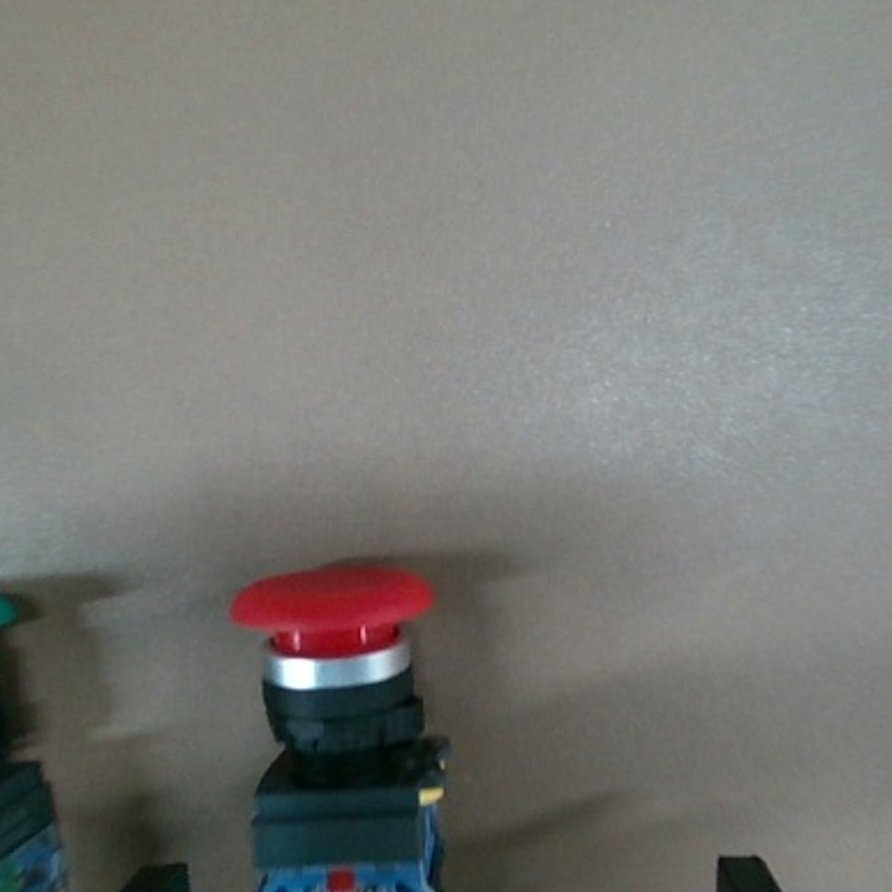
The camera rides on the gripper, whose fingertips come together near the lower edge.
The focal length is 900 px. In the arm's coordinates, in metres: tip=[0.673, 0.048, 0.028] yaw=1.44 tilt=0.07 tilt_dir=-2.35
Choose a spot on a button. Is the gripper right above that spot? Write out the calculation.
Button: pixel (343, 782)
Spot straight below the gripper: (474, 800)
Gap right in the picture ≈ -0.024 m
Gap up in the picture ≈ 0.013 m
Picture right, in the arm's axes = (cos(yaw), sin(yaw)) = (cos(1.44), sin(1.44)) = (0.130, 0.991)
Picture up, in the arm's axes = (-sin(yaw), cos(yaw)) = (-0.991, 0.130)
Move = gap right × picture right + gap up × picture up = -0.024 × (0.130, 0.991) + 0.013 × (-0.991, 0.130) = (-0.016, -0.022) m
Goal = tip + move = (0.673, 0.048) + (-0.016, -0.022) = (0.657, 0.026) m
Length of the move = √((-0.016)² + (-0.022)²) = 0.027 m
Lined up (within 0.02 m)? 0.027 ≥ 0.02, so no
